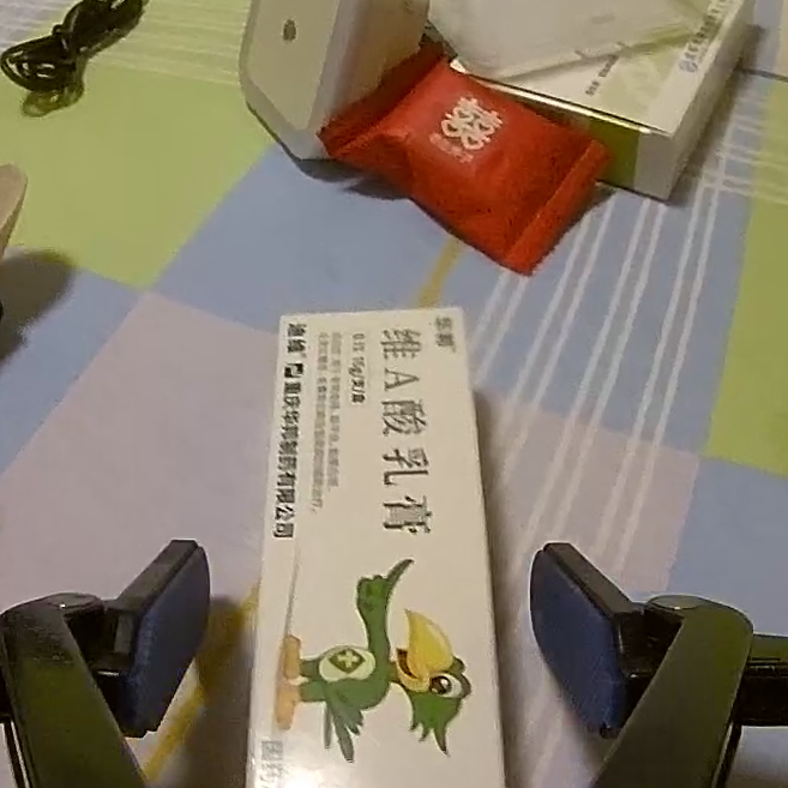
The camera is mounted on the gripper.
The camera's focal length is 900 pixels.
Estimate the distance between the camera and the red sweet packet located at [505, 174]. Give it in mm. A rough figure will do. Return JSON.
=> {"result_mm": 235}
How long would the red sweet packet located at [505, 174] be if I held it up to a ruler? Give it in mm. A rough figure will do. Return JSON.
=> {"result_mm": 67}
What is the Euclidean distance between the red sweet packet located at [505, 174] and the white carton located at [372, 689]? Give it in mm. A rough figure will do. Return JSON.
=> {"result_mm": 154}
